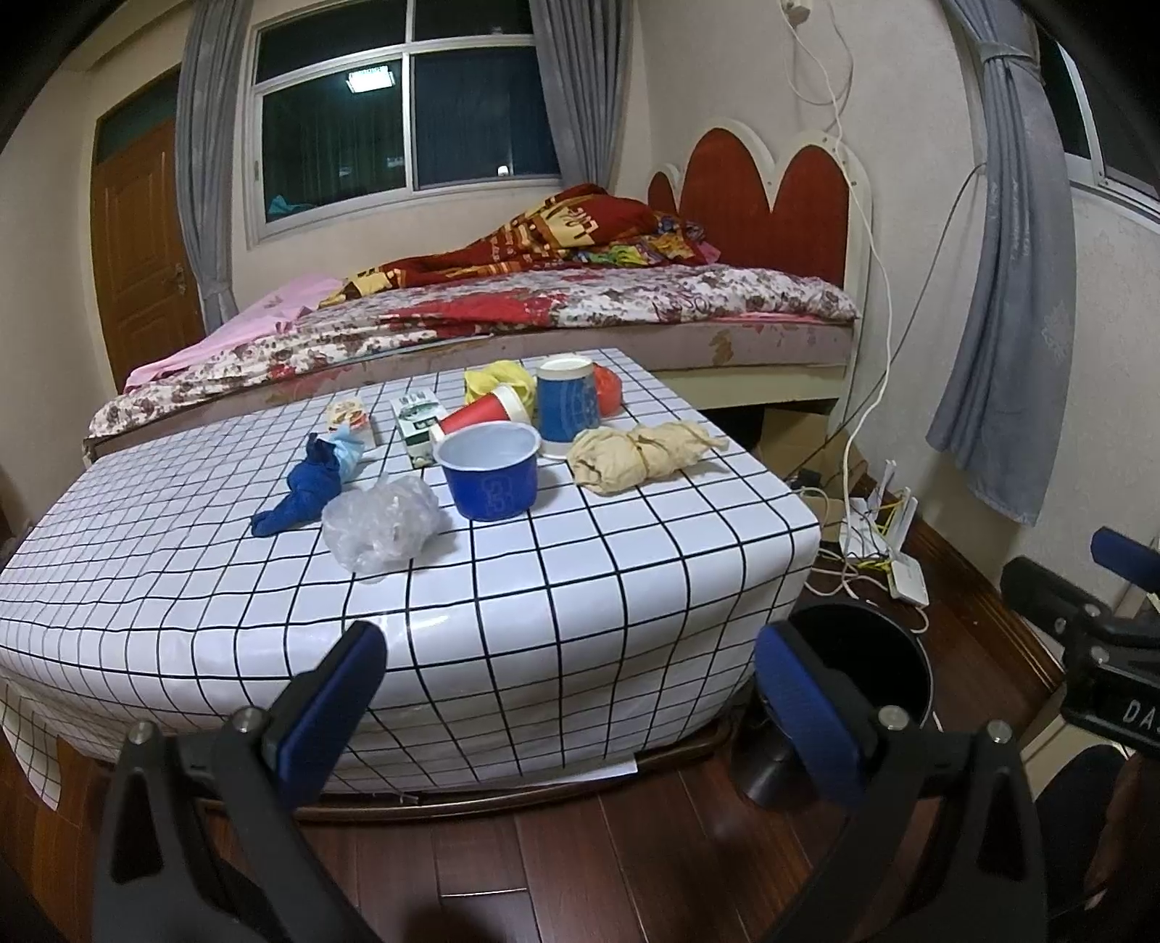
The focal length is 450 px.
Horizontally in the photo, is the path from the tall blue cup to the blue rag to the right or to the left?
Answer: Left.
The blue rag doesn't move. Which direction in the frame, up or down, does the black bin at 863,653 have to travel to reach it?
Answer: Up.
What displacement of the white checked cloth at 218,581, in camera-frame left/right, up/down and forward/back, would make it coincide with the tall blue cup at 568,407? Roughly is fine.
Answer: 0.29 m to the right, 0.15 m up, 0.10 m forward.
